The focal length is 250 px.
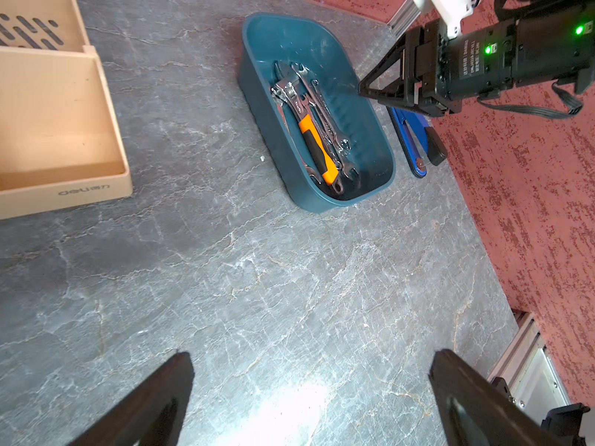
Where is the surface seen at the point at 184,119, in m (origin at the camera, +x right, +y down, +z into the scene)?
(-0.130, -0.113, 0.299)

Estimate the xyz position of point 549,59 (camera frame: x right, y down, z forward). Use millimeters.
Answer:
(216, -131, 200)

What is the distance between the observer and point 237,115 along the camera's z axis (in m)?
0.334

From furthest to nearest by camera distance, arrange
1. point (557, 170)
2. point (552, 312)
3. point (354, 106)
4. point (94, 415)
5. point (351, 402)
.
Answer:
point (552, 312) → point (557, 170) → point (354, 106) → point (351, 402) → point (94, 415)

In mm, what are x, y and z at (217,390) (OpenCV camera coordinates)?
(-73, 145, 237)

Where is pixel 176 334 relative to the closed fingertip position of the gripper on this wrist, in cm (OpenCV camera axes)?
(-11.5, 4.5, 14.0)

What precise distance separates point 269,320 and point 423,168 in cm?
40.5

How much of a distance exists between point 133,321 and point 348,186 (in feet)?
0.995

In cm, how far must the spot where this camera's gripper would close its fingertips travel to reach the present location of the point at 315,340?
21.8

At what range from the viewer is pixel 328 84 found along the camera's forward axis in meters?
0.408

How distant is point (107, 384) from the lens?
209 mm

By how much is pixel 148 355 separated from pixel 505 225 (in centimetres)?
69.9

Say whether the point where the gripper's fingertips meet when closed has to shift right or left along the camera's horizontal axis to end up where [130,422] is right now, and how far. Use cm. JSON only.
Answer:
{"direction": "left", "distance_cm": 4.9}

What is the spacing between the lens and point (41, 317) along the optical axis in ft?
0.667

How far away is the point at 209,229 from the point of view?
27.8 centimetres

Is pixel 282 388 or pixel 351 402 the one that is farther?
pixel 351 402

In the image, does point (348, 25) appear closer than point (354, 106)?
No

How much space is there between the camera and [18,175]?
21.3 cm

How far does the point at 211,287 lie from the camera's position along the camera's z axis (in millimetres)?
261

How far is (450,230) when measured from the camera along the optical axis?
1.608 ft

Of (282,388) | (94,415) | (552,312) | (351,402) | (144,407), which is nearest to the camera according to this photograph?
(144,407)

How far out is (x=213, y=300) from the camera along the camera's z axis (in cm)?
25.8

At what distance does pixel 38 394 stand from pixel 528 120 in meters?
0.783

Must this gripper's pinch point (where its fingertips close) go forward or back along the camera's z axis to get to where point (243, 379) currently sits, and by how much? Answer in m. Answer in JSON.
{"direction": "forward", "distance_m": 0.154}

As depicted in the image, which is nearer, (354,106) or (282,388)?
(282,388)

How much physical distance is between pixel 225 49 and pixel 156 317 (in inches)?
12.97

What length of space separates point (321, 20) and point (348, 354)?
546 millimetres
